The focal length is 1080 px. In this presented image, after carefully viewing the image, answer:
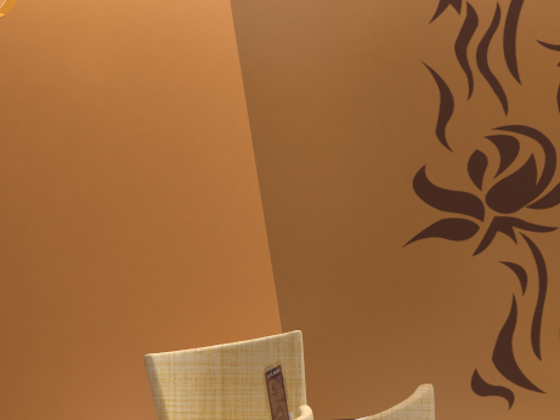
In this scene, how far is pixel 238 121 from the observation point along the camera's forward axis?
5.74 metres

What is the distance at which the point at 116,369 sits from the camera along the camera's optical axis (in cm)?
574

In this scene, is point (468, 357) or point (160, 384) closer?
point (160, 384)

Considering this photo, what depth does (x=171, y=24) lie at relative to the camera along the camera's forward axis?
5.72 m

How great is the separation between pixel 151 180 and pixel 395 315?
4.81 feet

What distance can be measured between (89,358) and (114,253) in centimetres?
57

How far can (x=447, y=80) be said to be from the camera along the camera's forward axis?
18.9ft

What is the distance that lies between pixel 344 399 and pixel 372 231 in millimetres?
922

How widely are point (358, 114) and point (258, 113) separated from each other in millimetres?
530

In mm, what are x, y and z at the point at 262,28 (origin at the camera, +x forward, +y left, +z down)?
(5731, 81, -944)

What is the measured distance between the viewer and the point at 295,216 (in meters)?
5.75

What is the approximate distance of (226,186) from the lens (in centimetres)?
574

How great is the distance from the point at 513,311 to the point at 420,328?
0.52 meters

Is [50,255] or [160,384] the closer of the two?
[160,384]

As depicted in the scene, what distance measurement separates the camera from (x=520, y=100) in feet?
18.9

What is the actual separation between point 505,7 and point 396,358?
198 centimetres

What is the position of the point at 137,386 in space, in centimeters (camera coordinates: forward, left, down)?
(575, 74, 93)

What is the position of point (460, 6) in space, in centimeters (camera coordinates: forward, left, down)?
(574, -97, -109)

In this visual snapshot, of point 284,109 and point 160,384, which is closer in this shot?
point 160,384

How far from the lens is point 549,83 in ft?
18.9

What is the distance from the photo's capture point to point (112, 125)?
18.8 ft
